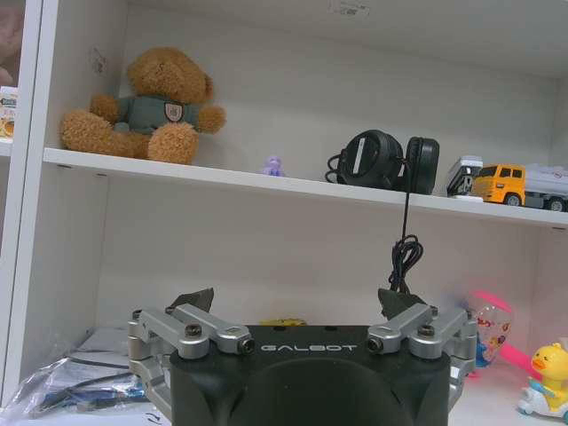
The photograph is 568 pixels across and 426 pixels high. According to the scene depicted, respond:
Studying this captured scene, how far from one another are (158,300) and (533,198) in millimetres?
765

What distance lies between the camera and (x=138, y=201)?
0.699m

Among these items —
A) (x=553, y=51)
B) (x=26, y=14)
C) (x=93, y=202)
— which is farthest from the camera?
(x=553, y=51)

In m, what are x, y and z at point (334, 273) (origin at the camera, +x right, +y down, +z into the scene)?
(0.116, 0.125, 0.750)

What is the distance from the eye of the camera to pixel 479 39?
2.201ft

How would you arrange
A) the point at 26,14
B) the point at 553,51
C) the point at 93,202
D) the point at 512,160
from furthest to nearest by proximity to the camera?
the point at 512,160 → the point at 553,51 → the point at 93,202 → the point at 26,14

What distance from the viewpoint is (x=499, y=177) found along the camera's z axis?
2.117ft

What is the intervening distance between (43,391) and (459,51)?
92.6cm

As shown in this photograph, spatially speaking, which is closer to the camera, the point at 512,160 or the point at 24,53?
the point at 24,53

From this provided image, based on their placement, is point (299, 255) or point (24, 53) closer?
point (24, 53)

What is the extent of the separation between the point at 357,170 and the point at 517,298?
564mm

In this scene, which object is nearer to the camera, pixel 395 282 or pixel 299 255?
pixel 395 282

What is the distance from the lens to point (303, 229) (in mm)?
738

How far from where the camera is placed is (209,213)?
2.346 feet

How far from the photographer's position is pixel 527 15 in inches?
23.18

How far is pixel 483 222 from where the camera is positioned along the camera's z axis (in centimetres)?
78.6

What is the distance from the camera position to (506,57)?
724 mm

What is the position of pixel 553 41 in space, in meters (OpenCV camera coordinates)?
(0.517, -0.330, 0.655)

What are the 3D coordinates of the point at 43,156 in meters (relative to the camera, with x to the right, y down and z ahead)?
(-0.311, -0.078, 0.454)

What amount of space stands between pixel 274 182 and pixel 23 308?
37.3 centimetres

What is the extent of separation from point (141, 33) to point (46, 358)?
605 mm

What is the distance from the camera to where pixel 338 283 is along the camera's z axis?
2.466 ft

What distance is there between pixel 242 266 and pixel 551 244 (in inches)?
27.10
